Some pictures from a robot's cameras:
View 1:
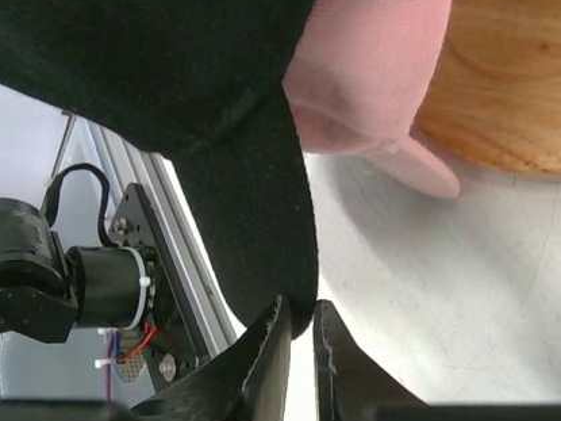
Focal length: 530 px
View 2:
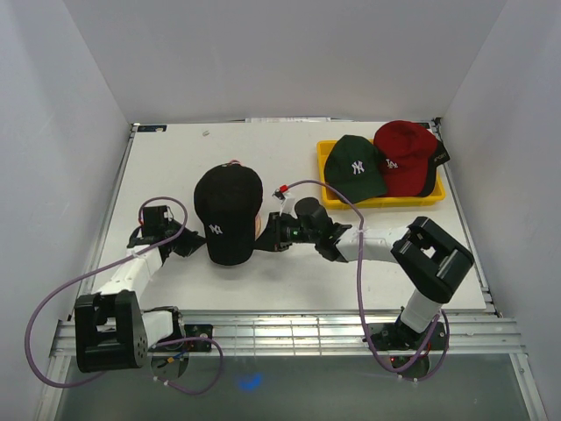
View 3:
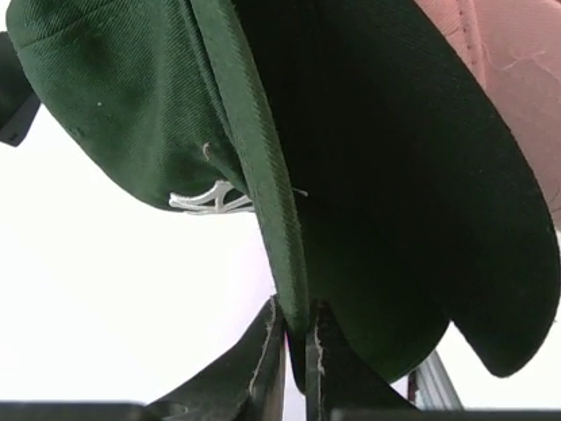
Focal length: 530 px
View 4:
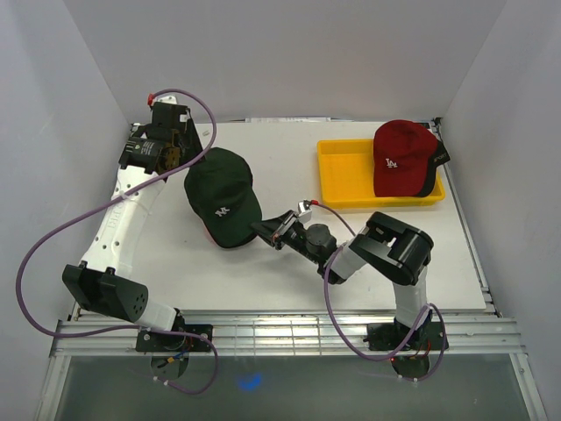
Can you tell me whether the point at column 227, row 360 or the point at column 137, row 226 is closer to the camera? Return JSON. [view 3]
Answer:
{"value": "point at column 227, row 360"}
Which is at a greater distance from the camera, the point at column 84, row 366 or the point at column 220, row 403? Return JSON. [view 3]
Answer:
{"value": "point at column 84, row 366"}
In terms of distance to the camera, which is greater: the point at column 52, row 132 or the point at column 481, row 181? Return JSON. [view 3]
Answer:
{"value": "point at column 52, row 132"}
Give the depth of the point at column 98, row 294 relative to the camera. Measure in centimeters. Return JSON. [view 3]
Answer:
{"value_cm": 70.1}
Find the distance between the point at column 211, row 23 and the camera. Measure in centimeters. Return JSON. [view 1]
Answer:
{"value_cm": 10.1}
